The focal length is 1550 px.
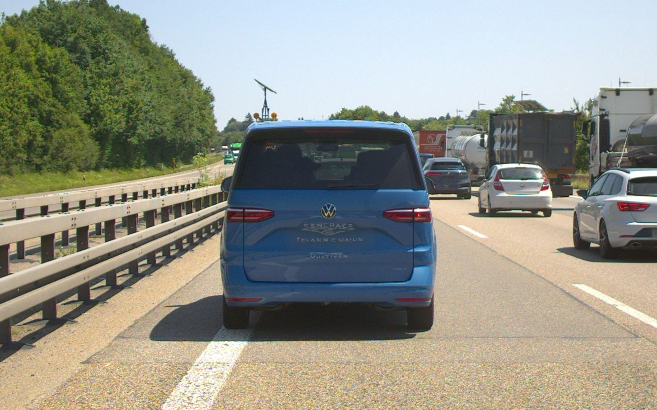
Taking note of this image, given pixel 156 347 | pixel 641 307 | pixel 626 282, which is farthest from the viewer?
pixel 626 282

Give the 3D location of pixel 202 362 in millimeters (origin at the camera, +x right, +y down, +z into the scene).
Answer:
(-946, 1174, 11620)

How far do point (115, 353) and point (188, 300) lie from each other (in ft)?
14.8

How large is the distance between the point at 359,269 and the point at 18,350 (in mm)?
2823

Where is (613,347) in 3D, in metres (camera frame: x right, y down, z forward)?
(2.34, 1.16, 12.71)

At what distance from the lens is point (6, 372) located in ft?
36.7

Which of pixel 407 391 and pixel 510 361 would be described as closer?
pixel 407 391

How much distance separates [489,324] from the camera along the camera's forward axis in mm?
14371

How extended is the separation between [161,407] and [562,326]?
18.5 feet

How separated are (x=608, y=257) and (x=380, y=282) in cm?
1217

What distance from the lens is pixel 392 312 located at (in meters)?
13.2

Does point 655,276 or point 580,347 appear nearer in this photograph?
point 580,347

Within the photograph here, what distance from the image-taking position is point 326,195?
12792 millimetres

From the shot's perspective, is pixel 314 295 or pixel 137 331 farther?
pixel 137 331

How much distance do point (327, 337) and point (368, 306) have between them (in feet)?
2.60

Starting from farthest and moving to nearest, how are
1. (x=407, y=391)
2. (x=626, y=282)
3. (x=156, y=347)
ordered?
(x=626, y=282) > (x=156, y=347) > (x=407, y=391)

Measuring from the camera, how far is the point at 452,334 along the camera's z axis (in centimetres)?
1348

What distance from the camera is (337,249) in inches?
506

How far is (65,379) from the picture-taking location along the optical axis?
10851 millimetres

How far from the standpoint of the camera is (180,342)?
13.0 m

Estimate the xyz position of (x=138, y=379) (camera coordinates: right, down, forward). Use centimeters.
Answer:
(-131, 120, 1076)

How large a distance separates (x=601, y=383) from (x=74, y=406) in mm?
3608

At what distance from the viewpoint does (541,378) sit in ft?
35.8
